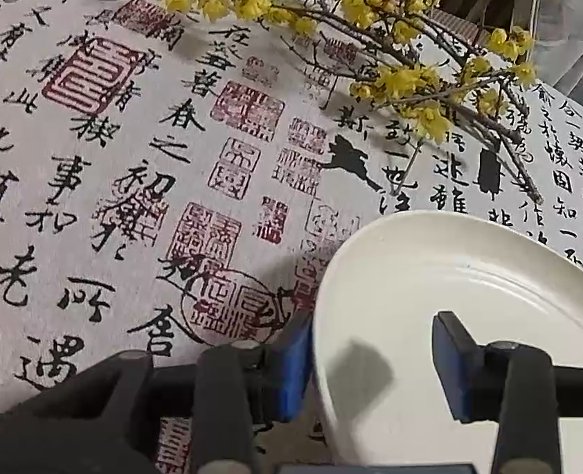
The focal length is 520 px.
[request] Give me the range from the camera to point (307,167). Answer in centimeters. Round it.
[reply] 26 centimeters
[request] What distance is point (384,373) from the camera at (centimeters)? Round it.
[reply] 17 centimeters
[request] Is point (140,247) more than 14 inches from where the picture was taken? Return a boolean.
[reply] False
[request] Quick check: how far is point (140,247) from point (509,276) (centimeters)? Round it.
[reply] 17 centimeters
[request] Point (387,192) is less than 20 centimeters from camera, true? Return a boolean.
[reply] False
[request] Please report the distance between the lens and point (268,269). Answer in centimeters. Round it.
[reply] 22 centimeters
